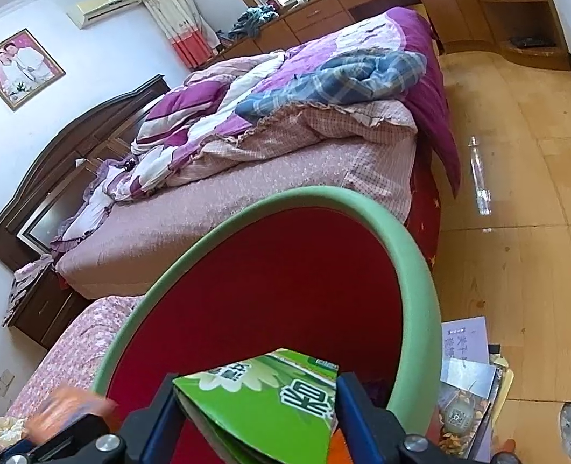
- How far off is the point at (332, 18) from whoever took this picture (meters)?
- 2.33 m
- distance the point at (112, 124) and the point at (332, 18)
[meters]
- 1.98 m
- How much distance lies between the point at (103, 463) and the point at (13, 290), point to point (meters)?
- 2.18 m
